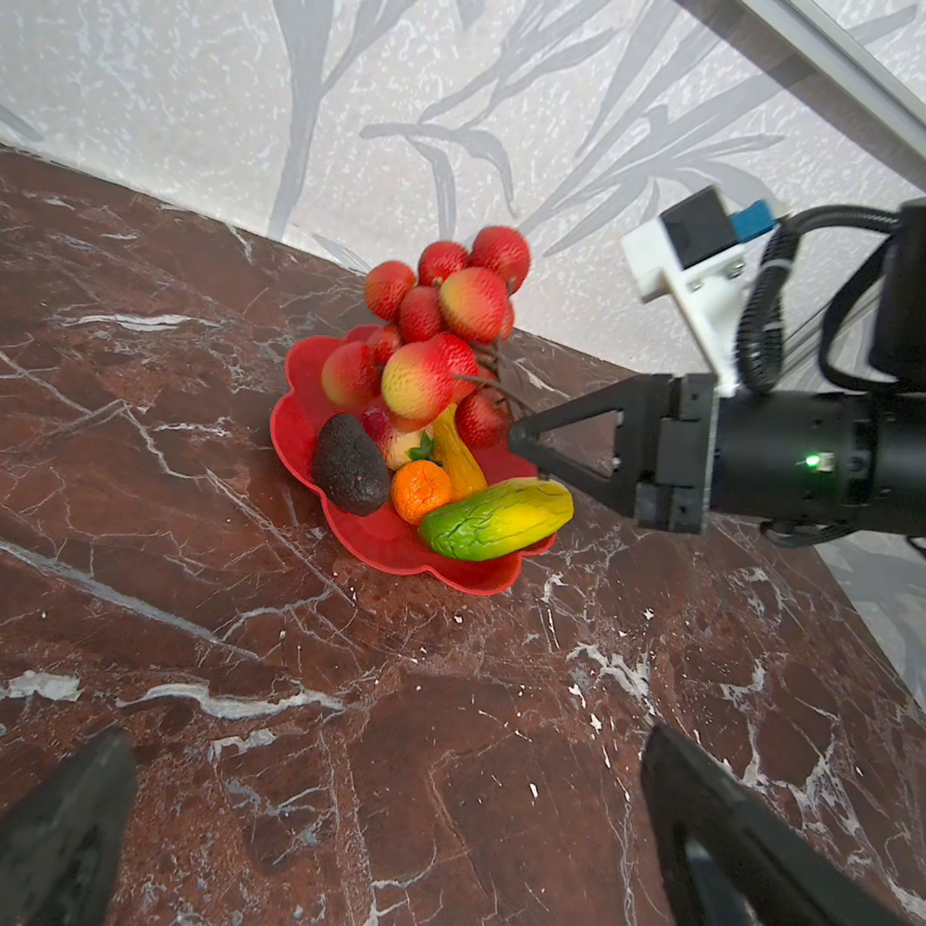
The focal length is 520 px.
distance from fingertips to the fruit bowl at [468, 573] = 0.296 meters
forward gripper travel left to the mango at [498, 518] = 0.258 meters
the mango at [498, 518] offset left or right of the gripper = 0.085 meters to the right
